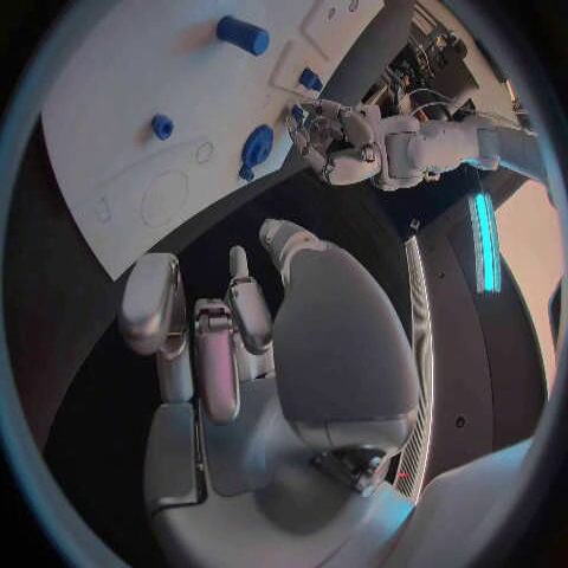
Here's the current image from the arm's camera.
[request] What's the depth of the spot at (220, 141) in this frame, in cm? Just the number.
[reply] 15
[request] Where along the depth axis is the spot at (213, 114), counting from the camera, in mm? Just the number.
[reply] 116
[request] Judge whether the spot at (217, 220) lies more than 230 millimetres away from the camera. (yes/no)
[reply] Yes.
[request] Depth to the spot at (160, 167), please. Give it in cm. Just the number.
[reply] 11
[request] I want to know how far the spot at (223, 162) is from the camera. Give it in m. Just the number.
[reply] 0.19
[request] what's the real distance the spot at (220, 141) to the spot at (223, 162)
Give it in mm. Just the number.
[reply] 34
